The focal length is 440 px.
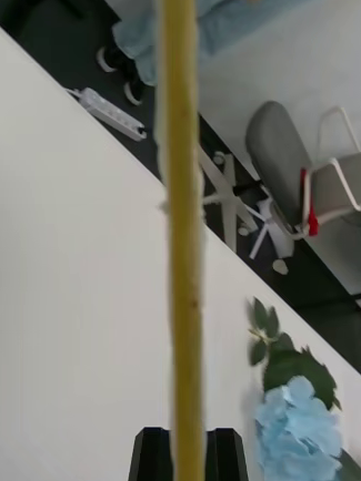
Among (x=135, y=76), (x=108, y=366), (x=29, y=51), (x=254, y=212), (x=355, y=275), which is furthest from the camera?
(x=355, y=275)

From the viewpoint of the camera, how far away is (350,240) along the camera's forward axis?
116.32 inches

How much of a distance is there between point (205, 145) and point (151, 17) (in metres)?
0.740

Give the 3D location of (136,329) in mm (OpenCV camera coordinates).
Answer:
(-41, 84, 415)

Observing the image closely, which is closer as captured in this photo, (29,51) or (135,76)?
(29,51)

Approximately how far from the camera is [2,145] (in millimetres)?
348

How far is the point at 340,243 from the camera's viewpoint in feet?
9.812

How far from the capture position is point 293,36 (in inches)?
72.74

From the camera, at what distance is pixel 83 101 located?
1547mm

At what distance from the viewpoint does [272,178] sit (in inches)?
64.38

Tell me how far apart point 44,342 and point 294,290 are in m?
2.494

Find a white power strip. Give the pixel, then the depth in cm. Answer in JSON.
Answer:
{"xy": [110, 112], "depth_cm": 163.2}

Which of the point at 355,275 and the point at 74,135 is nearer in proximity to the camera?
the point at 74,135

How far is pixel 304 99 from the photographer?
6.879 feet

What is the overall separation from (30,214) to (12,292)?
67mm

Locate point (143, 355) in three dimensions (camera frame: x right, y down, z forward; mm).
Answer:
(-34, 107, 413)

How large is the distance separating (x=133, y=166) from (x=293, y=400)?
1.102 feet

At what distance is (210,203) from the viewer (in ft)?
6.889
